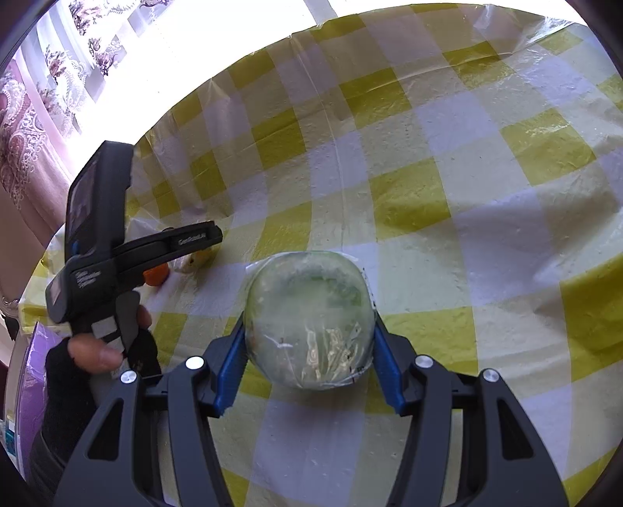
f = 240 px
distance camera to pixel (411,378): 7.0 centimeters
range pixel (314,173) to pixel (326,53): 13.4 centimeters
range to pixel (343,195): 19.5 centimeters
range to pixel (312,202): 21.2 centimeters
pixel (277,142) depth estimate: 23.8 centimeters
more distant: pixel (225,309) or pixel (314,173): pixel (314,173)
